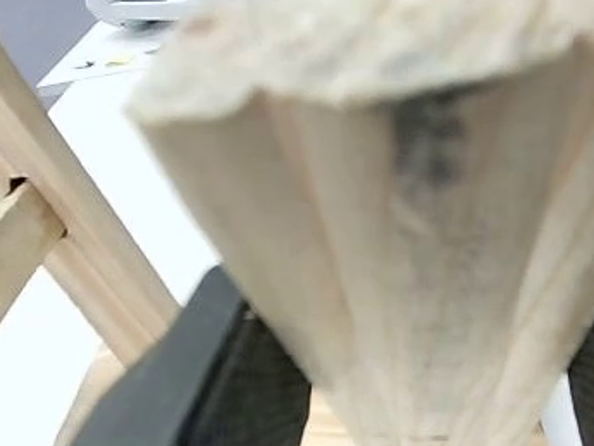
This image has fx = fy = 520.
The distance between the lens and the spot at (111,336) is 24.0 cm.
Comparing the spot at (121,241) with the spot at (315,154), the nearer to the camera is the spot at (315,154).
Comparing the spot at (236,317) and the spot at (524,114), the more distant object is the spot at (236,317).
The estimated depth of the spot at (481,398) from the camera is 7.7 cm.
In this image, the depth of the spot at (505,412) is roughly 8.3 cm.
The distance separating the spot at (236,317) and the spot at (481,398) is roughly 4.0 cm.
